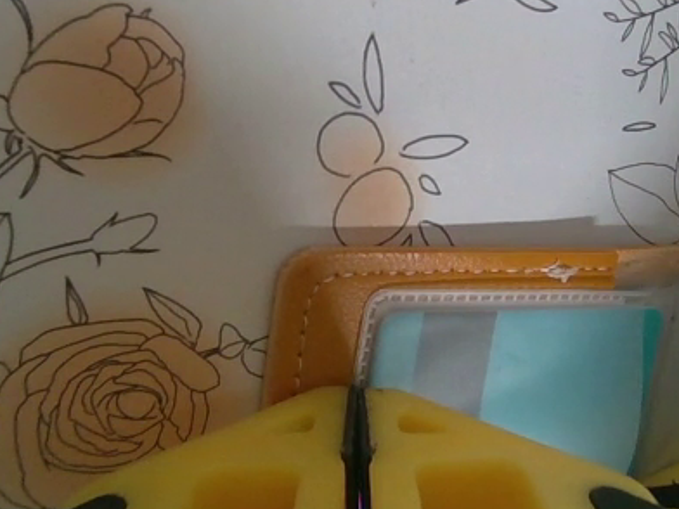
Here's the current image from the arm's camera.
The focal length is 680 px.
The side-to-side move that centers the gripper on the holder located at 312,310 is 0.6 centimeters left.
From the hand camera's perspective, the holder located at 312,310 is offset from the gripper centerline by 1.6 centimeters up.
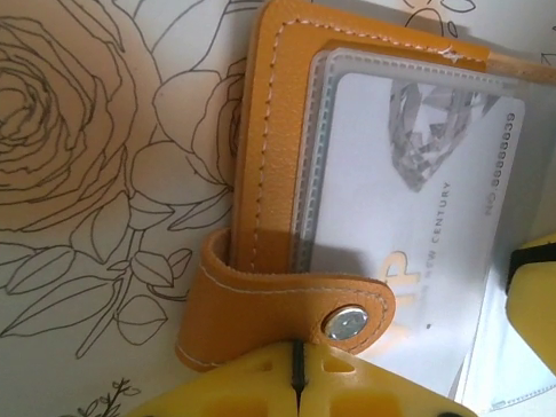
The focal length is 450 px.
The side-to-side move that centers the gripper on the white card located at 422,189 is 2.7 centimeters right.
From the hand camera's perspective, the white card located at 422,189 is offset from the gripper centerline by 3.2 centimeters up.
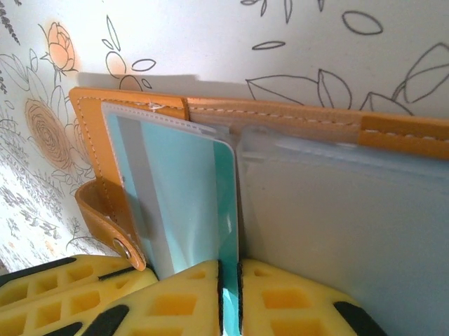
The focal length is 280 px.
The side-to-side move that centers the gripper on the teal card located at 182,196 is 1.5 centimeters left.
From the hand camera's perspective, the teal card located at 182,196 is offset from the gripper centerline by 2.6 centimeters up.
